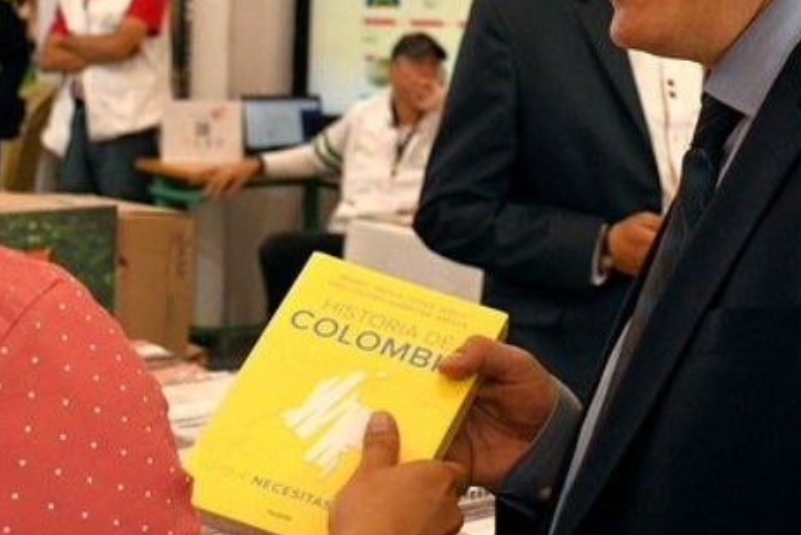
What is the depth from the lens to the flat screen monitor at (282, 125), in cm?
839.1
